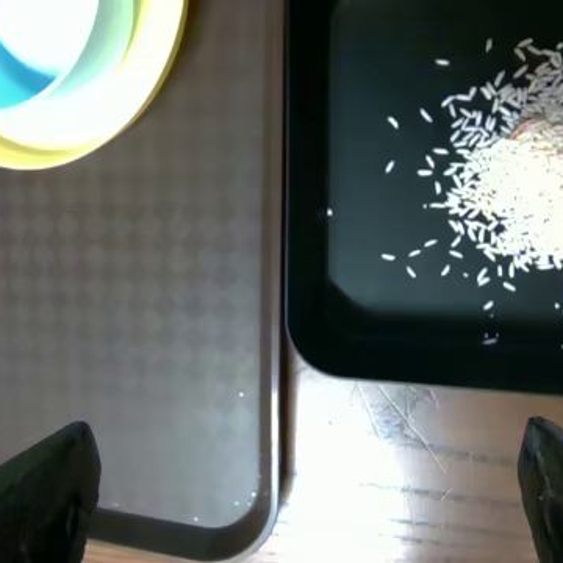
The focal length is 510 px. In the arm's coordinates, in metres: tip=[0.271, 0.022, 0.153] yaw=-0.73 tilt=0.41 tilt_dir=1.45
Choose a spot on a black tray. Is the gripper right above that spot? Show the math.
Black tray: pixel (385, 326)
Where the gripper would land: (379, 320)
Offset right in the image ≈ 0.003 m
Offset up in the image ≈ -0.003 m
Image right, in the arm's axes = (cos(yaw), sin(yaw)) = (cos(-0.73), sin(-0.73)) = (0.745, -0.667)
Image up, in the arm's axes = (-sin(yaw), cos(yaw)) = (0.667, 0.745)
Move = offset right × image right + offset up × image up = 0.003 × (0.745, -0.667) + (-0.003) × (0.667, 0.745) = (0.000, -0.004) m
New position = tip + move = (0.271, 0.022) + (0.000, -0.004) = (0.271, 0.018) m
Length of the move = √(0.000² + (-0.004)²) = 0.004 m
Lined up (within 0.02 m)? 0.004 < 0.02, so yes
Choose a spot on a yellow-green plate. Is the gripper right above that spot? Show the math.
Yellow-green plate: pixel (158, 41)
Where the gripper would land: (379, 320)
Offset right in the image ≈ -0.113 m
Offset up in the image ≈ 0.139 m
Image right, in the arm's axes = (cos(yaw), sin(yaw)) = (cos(-0.73), sin(-0.73)) = (0.745, -0.667)
Image up, in the arm's axes = (-sin(yaw), cos(yaw)) = (0.667, 0.745)
Move = offset right × image right + offset up × image up = -0.113 × (0.745, -0.667) + 0.139 × (0.667, 0.745) = (0.009, 0.179) m
New position = tip + move = (0.271, 0.022) + (0.009, 0.179) = (0.280, 0.201) m
Length of the move = √(0.009² + 0.179²) = 0.179 m
Lined up (within 0.02 m)? 0.179 ≥ 0.02, so no
